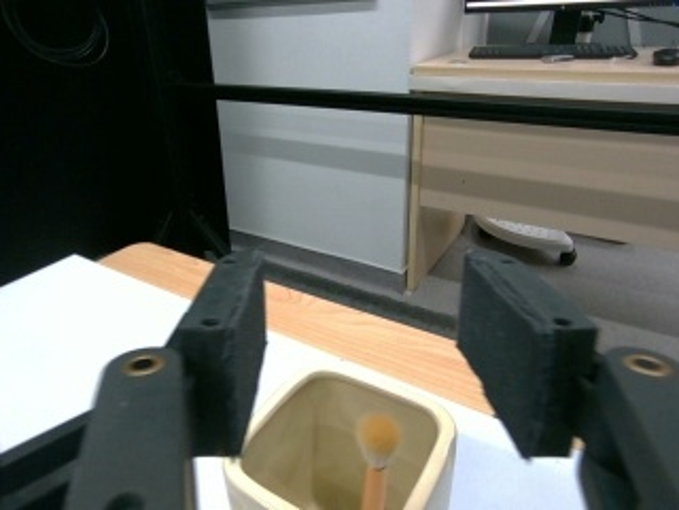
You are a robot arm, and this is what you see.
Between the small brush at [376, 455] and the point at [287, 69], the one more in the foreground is the small brush at [376, 455].
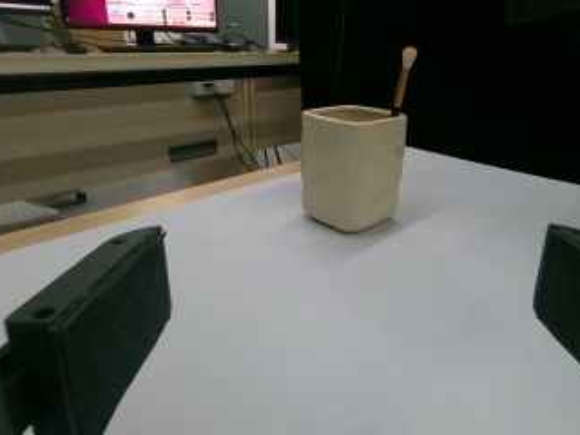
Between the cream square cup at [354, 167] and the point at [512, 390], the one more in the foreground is the point at [512, 390].
